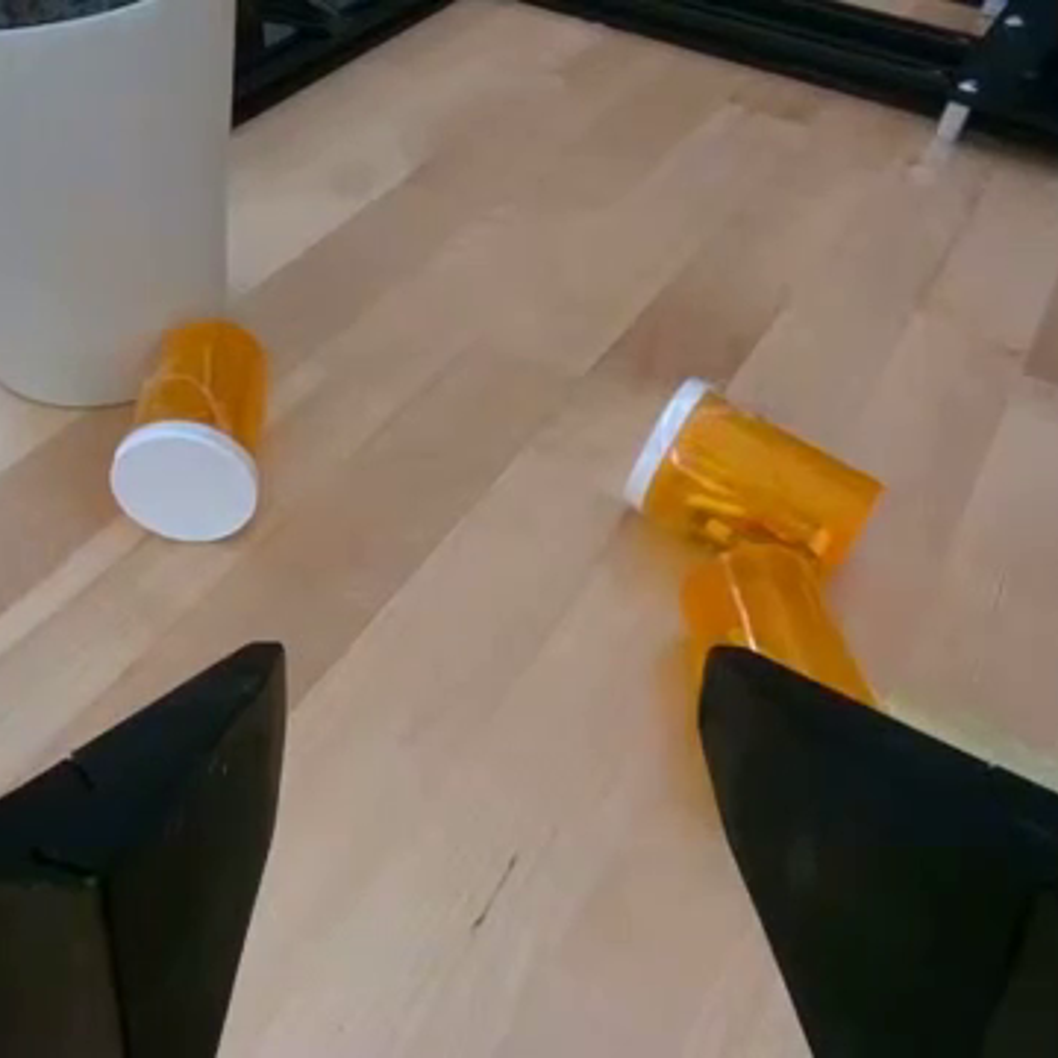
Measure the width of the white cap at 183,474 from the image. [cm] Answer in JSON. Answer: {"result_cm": 4.4}
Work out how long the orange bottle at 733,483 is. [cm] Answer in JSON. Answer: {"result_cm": 6.9}
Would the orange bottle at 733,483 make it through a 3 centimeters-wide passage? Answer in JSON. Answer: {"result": false}
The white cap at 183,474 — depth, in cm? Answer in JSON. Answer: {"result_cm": 29.2}
